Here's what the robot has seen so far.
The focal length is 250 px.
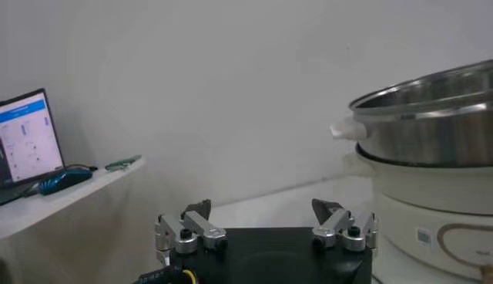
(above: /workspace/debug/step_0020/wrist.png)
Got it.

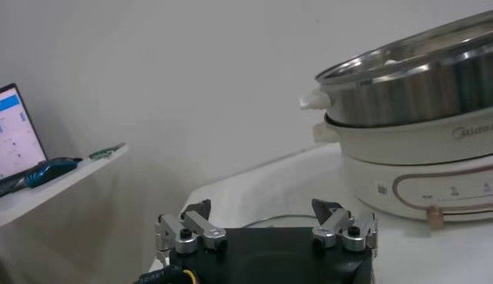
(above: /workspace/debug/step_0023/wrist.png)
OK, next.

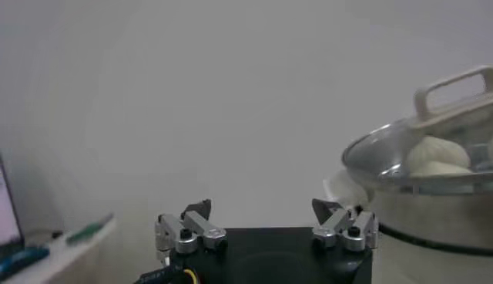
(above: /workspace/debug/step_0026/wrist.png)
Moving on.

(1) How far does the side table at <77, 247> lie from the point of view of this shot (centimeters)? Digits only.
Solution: 46.1
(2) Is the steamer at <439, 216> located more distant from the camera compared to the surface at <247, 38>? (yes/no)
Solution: no
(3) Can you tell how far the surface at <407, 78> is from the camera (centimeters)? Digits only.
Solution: 57.9
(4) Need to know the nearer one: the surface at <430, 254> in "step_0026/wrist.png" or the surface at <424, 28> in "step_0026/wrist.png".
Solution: surface at <430, 254> in "step_0026/wrist.png"
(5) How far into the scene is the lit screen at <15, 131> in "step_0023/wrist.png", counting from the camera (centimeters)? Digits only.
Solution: 72.3
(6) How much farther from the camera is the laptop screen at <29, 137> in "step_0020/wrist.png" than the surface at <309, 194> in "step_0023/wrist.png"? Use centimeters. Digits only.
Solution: 22.0
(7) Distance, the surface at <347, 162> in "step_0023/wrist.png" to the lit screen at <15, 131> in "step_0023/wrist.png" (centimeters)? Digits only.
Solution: 88.6
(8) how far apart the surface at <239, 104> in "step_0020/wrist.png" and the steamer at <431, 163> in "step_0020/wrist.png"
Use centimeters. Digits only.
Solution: 50.5
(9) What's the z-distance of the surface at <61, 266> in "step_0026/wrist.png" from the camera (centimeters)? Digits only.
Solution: 42.1
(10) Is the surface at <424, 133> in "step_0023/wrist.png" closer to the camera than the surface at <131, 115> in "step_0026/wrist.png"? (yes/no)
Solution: yes
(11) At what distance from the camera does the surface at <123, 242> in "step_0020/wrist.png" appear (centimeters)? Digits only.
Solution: 86.3
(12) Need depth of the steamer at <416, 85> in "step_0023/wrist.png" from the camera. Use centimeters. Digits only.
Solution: 27.0
